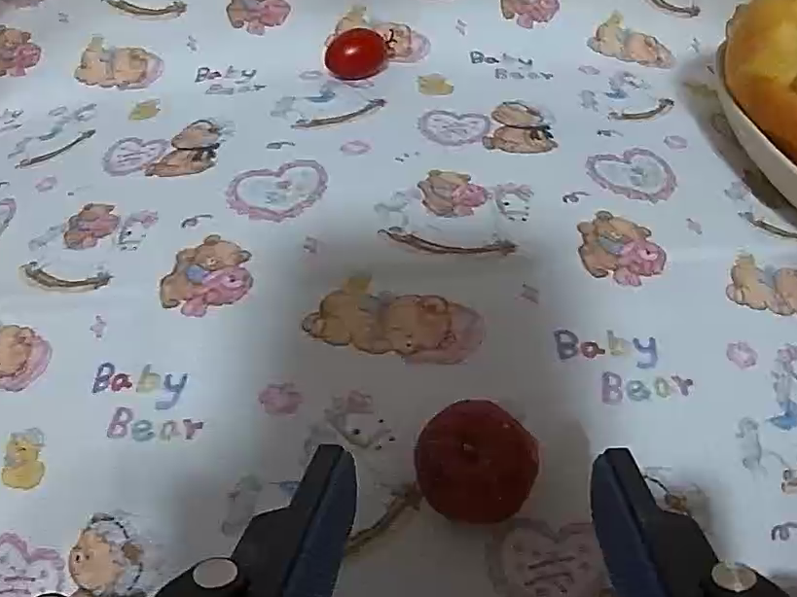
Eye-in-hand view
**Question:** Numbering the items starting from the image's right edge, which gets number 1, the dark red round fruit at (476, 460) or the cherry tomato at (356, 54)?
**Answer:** The dark red round fruit.

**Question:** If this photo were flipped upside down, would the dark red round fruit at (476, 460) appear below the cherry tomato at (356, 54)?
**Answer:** No.

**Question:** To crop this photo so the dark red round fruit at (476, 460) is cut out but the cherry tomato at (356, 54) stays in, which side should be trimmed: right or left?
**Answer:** Right.

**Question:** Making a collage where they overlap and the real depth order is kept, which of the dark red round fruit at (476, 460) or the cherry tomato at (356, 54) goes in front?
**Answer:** The dark red round fruit.

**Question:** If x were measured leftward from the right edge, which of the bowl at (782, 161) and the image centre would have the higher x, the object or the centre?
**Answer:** The centre.

